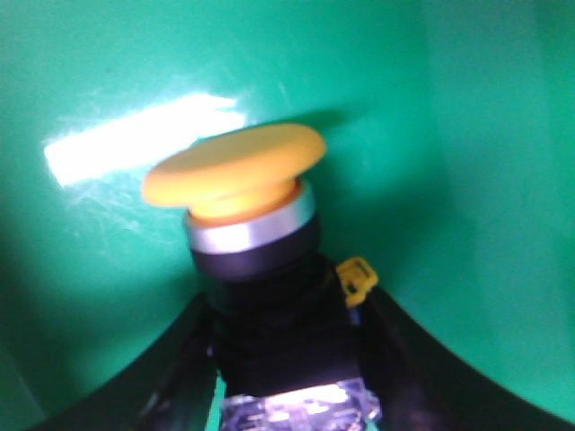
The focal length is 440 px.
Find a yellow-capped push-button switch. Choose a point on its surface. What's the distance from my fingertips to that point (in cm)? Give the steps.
Where the fingertips would meet: pixel (296, 326), depth ~ 11.7 cm
Yellow-capped push-button switch: pixel (234, 177), depth ~ 8.7 cm
Ahead = object depth - fingertip depth = 8.7 - 11.7 = -3.0 cm
Right of the fingertips ~ -1.3 cm
Down from the fingertips ~ -3.7 cm
Distance = sqrt(ahead**2 + right**2 + down**2) = sqrt((-3.0)**2 + (-1.3)**2 + (-3.7)**2) = 4.9 cm
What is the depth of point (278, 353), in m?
0.095
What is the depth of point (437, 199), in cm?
11.9
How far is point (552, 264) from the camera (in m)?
0.124
